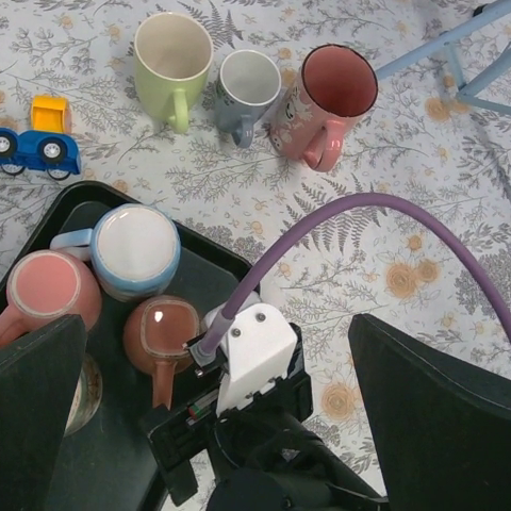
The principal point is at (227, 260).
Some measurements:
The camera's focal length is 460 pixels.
What is the position of the blue toy car in millimetres, measured from the camera along the axes x right, y up, z forward? (-184, 109, 459)
Tell me where the yellow mug is, measured from the fingertips: x, y, z in millimetres, camera axes x right, y up, z forward. (-56, 255, 344)
